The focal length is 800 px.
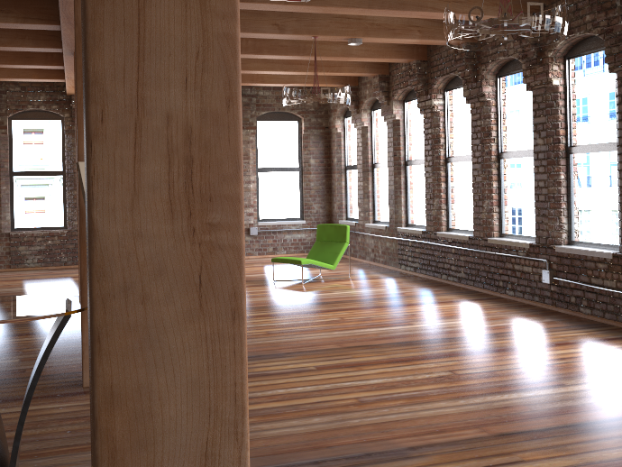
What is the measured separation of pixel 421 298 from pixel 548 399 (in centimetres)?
451

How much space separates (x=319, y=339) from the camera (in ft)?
23.9

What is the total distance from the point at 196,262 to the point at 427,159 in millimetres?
10074

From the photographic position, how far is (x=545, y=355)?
6317mm

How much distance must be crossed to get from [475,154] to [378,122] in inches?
156

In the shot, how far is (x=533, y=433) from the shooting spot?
443cm

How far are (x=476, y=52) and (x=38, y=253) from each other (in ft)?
28.6

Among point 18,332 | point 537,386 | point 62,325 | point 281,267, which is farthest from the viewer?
point 281,267

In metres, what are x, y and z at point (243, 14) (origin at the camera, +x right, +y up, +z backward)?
(-0.76, 2.46, -8.91)

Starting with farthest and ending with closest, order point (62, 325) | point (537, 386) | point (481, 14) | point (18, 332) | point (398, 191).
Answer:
point (398, 191) > point (18, 332) > point (537, 386) > point (481, 14) > point (62, 325)

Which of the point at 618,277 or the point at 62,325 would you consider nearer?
the point at 62,325

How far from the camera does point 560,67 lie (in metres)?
8.28

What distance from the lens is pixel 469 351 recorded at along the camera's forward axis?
6.58m

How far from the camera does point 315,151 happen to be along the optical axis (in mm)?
15784

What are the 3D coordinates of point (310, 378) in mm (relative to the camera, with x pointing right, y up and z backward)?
(0, -1041, -5853)

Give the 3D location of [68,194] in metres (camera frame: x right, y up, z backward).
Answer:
(-4.36, 0.72, -14.60)

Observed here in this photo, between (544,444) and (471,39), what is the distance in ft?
9.08

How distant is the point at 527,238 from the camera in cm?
920

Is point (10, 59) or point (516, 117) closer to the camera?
point (516, 117)

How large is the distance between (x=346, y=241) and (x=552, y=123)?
4.13m

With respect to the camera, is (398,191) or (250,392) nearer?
(250,392)

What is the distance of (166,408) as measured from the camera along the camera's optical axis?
1.55 metres

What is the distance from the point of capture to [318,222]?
52.1 feet
